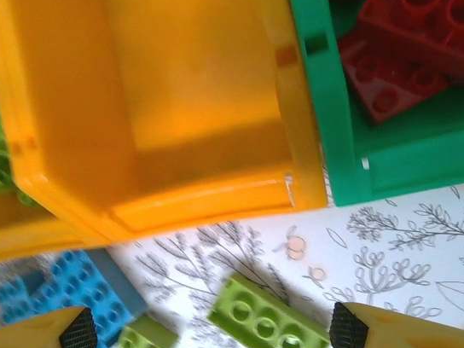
[request] If you guide a person sharing the camera's view toward the green container at (343, 117) by clock directions, with 12 straight ahead, is it closer to 9 o'clock or 3 o'clock?
a. 9 o'clock b. 3 o'clock
[reply] b
[request] Swinging the camera to the left, is the green container at (343, 117) lost from view later or earlier than the middle of the current shot?
a. earlier b. later
[reply] a
